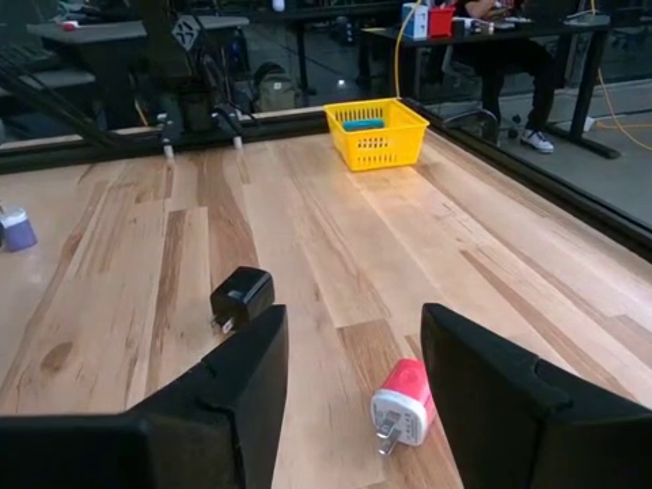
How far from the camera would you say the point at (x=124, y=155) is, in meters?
Roughly 0.714 m.

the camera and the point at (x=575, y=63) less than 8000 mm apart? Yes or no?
Yes

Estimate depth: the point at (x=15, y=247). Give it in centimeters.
The depth is 45.6 cm.

